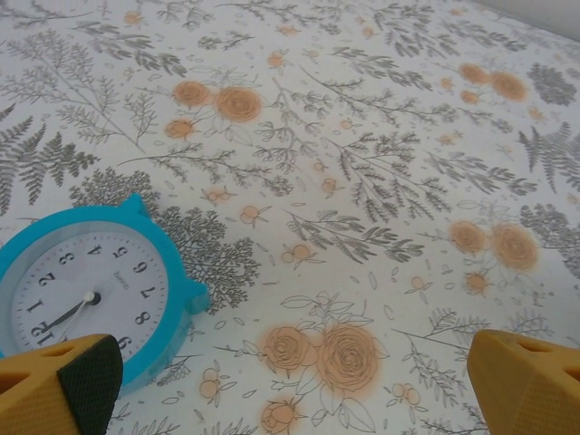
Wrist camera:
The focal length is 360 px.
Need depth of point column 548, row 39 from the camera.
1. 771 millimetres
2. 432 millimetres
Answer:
2
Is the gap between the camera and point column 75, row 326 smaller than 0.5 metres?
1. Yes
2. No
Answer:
1
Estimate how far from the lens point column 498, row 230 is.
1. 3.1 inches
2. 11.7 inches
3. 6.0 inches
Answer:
2
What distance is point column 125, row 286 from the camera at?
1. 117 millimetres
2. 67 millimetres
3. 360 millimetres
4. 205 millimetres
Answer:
4
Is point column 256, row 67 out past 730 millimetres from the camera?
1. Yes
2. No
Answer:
2
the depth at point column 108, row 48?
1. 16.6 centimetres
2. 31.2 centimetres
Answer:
2
